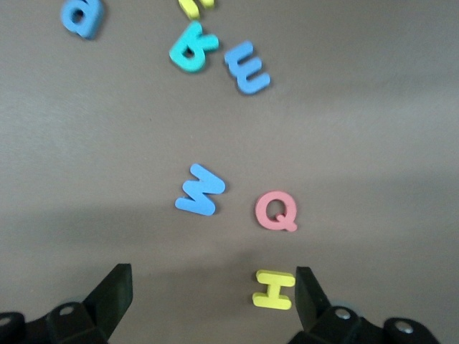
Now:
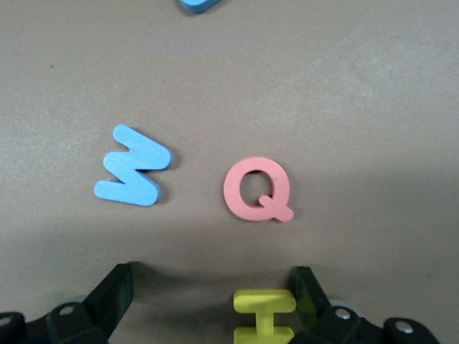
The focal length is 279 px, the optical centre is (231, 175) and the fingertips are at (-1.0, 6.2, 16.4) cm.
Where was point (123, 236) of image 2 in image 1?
[190, 232]
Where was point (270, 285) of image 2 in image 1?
[279, 269]
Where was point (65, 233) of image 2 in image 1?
[153, 228]
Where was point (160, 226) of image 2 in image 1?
[214, 228]
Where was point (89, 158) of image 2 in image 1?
[173, 183]
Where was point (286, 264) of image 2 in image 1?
[290, 257]
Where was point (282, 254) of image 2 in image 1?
[288, 250]
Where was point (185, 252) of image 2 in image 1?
[228, 245]
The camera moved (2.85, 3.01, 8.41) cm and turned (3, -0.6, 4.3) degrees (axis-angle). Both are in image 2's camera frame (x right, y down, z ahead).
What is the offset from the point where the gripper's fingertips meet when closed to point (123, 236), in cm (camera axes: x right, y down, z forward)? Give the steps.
In image 1: (190, 232)
Lens distortion: small
With the camera's turn undone = (190, 232) rotated by (-3, 0.6, -4.3) degrees = (197, 250)
Parallax in x = 197 - 123 = 74 px
Pixels from centre = 197 - 231 = -34 px
Depth = (focal length * move right - pixels from centre * move ahead) / parallax = (279 * 2.85 - (-34) * 8.41) / 74 = (795.15 - (-285.94)) / 74 = 1081.09 / 74 = 14.6 cm
Right of the camera = (x - centre x) * depth / focal length = (123 - 231) * 14.6 / 279 = -5.7 cm
Down from the camera = (y - centre y) * depth / focal length = (236 - 175) * 14.6 / 279 = 3.2 cm
Offset = (right, down, depth) - fingertips = (-5.7, 3.2, 14.6) - (-1.0, 6.2, 16.4) = (-4.7, -3.0, -1.8) cm
Between the fingers? no
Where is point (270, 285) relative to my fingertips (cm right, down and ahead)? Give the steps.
In image 1: (279, 269)
Lens distortion: small
With the camera's turn undone = (279, 269) rotated by (-3, 0.6, -4.3) degrees = (291, 282)
Parallax in x = 291 - 270 = 21 px
Pixels from centre = 291 - 231 = 60 px
Depth = (focal length * move right - pixels from centre * move ahead) / parallax = (279 * 2.85 - 60 * 8.41) / 21 = (795.15 - 504.6) / 21 = 290.55 / 21 = 13.8 cm
Right of the camera = (x - centre x) * depth / focal length = (270 - 231) * 13.8 / 279 = 1.9 cm
Down from the camera = (y - centre y) * depth / focal length = (285 - 175) * 13.8 / 279 = 5.4 cm
Offset = (right, down, depth) - fingertips = (1.9, 5.4, 13.8) - (-1.0, 6.2, 16.4) = (2.9, -0.8, -2.6) cm
Between the fingers? maybe
